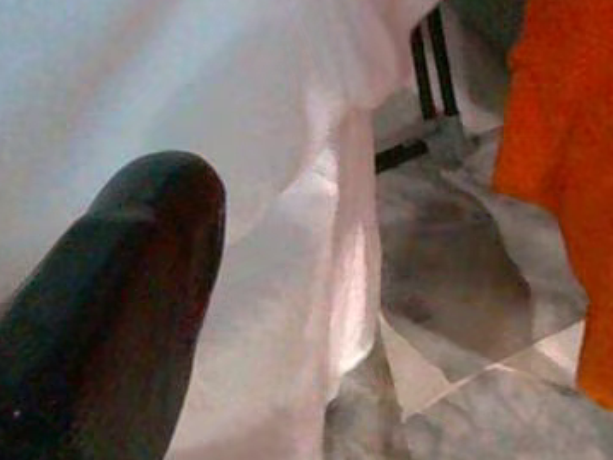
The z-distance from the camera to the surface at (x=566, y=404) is 71.3 cm.
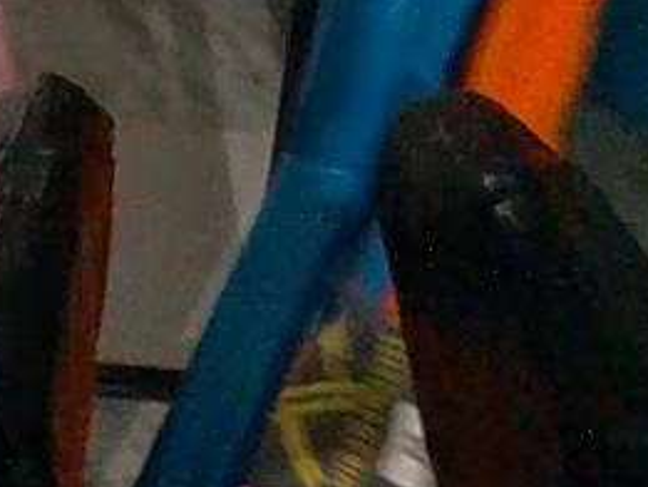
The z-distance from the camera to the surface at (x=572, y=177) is 8.3 cm.
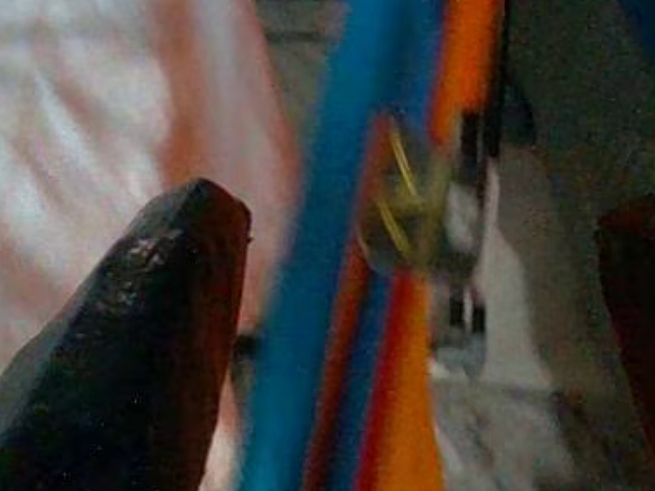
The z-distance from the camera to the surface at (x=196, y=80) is 30.1 cm.
